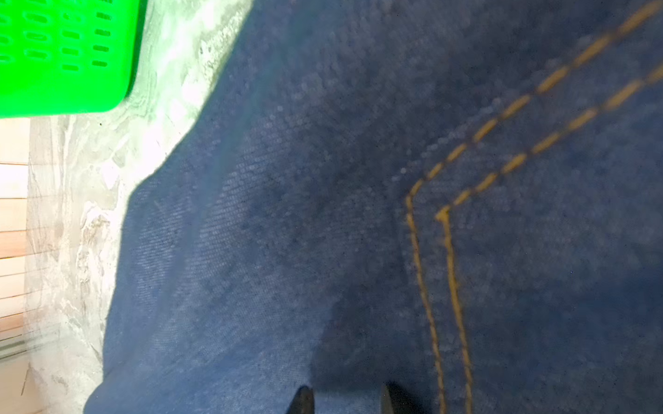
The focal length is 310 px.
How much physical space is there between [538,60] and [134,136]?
21.4cm

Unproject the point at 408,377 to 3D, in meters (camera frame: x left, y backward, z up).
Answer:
(-0.021, -0.083, -0.044)

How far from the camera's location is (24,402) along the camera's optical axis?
2.182ft

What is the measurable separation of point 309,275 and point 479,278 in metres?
0.054

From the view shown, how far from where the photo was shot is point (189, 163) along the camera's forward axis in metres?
0.144

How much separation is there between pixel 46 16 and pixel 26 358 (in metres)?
0.873

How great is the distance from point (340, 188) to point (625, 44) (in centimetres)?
6.6

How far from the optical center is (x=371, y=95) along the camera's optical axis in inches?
3.13

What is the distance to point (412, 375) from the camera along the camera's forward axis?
0.082 meters

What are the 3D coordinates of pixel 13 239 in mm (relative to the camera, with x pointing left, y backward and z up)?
(505, -526, -50)

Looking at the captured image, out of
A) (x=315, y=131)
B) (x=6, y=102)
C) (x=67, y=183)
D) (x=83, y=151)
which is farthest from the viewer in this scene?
(x=67, y=183)

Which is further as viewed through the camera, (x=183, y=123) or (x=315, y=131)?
(x=183, y=123)

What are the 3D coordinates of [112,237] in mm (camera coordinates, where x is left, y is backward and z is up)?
(163, -244, -22)

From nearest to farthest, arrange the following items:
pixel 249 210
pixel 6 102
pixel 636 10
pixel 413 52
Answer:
pixel 636 10
pixel 413 52
pixel 249 210
pixel 6 102

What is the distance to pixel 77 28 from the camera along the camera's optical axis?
0.505 ft

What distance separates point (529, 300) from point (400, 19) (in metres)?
0.064

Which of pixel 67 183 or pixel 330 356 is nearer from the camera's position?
pixel 330 356

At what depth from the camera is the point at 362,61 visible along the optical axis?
0.256 feet

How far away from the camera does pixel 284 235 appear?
108 mm

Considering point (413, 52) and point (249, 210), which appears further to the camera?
point (249, 210)

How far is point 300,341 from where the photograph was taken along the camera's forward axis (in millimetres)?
108

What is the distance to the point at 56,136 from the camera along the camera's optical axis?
12.69 inches
